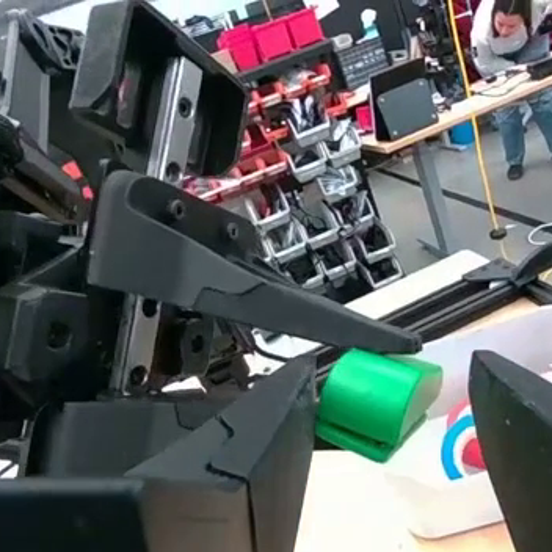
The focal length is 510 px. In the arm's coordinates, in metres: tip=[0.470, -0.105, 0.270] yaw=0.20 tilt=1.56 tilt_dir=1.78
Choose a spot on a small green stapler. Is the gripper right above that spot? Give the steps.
Small green stapler: at (374, 399)
Going straight down, the gripper lands at: (391, 373)
Error right in the picture ≈ -0.004 m
Error up in the picture ≈ -0.010 m
Picture right, in the arm's axes = (cos(yaw), sin(yaw)) = (cos(0.20), sin(0.20)) = (0.980, 0.199)
Picture up, in the arm's axes = (-sin(yaw), cos(yaw)) = (-0.199, 0.980)
Move = error right × picture right + error up × picture up = -0.004 × (0.980, 0.199) + (-0.010) × (-0.199, 0.980) = (-0.002, -0.011) m
Goal = tip + move = (0.470, -0.105) + (-0.002, -0.011) = (0.468, -0.116) m
Distance to move = √((-0.002)² + (-0.011)²) = 0.011 m
Lined up (within 0.02 m)? 0.011 < 0.02, so yes
